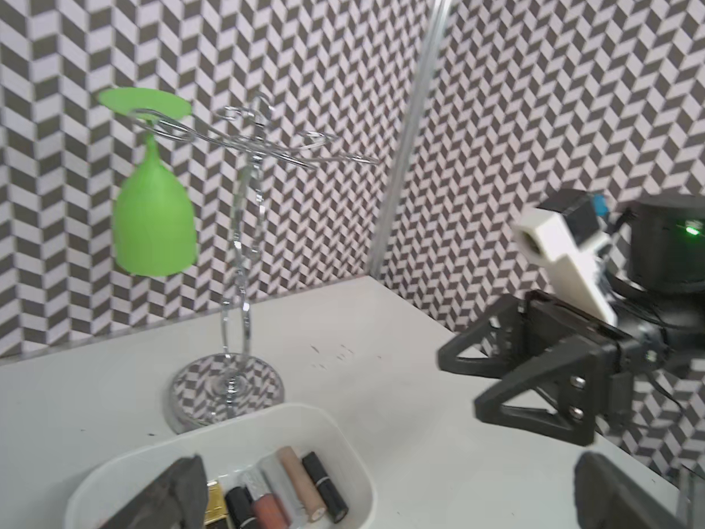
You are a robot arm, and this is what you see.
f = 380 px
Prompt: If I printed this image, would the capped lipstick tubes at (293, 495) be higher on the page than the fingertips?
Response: no

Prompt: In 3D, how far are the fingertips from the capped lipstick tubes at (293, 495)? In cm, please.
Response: 38.3 centimetres

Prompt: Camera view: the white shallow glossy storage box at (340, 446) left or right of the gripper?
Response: left

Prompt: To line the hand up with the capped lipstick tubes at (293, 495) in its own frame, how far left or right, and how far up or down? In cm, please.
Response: 8.4 centimetres to the left / 32.0 centimetres down

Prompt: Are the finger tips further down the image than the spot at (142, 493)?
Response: no

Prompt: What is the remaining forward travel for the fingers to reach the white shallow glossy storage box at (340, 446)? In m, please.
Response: 0.231 metres

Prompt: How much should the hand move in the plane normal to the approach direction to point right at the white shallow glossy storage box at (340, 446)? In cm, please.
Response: 3.5 centimetres to the left / 29.8 centimetres down

